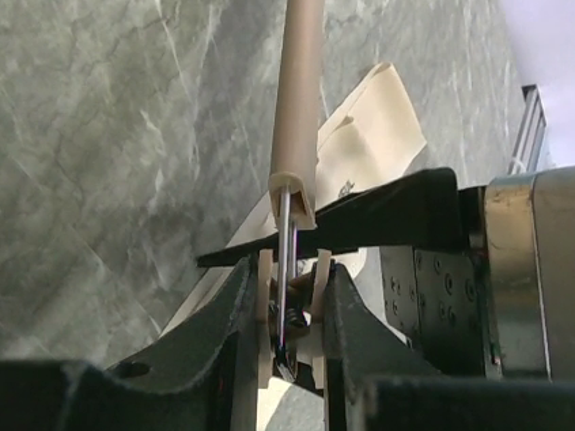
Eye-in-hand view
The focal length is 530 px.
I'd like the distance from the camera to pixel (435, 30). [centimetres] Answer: 45.7 cm.
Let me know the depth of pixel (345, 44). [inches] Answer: 13.2 in.
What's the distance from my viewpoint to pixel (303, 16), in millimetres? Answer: 176 mm.
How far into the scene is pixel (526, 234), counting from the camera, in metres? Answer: 0.133 m.
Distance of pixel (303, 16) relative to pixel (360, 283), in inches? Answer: 7.5 in.
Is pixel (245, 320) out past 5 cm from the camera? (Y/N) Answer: Y.
